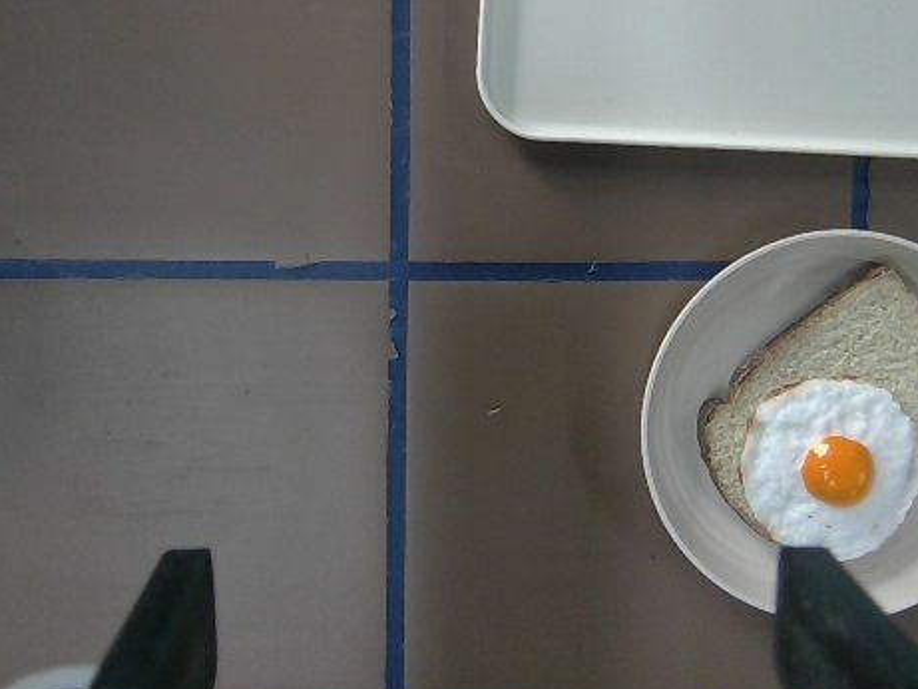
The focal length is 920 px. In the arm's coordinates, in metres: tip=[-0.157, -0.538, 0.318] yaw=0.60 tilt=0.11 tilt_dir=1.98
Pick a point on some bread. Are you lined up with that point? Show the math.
Bread: at (873, 335)
Where the gripper would land: (432, 345)
Gap right in the picture ≈ 0.220 m
Gap up in the picture ≈ 0.005 m
Picture right, in the arm's axes = (cos(yaw), sin(yaw)) = (cos(0.60), sin(0.60)) = (0.825, 0.565)
Picture up, in the arm's axes = (-sin(yaw), cos(yaw)) = (-0.565, 0.825)
Move = gap right × picture right + gap up × picture up = 0.220 × (0.825, 0.565) + 0.005 × (-0.565, 0.825) = (0.179, 0.128) m
New position = tip + move = (-0.157, -0.538) + (0.179, 0.128) = (0.022, -0.410) m
Length of the move = √(0.179² + 0.128²) = 0.220 m
Lined up (within 0.02 m)? 0.220 ≥ 0.02, so no
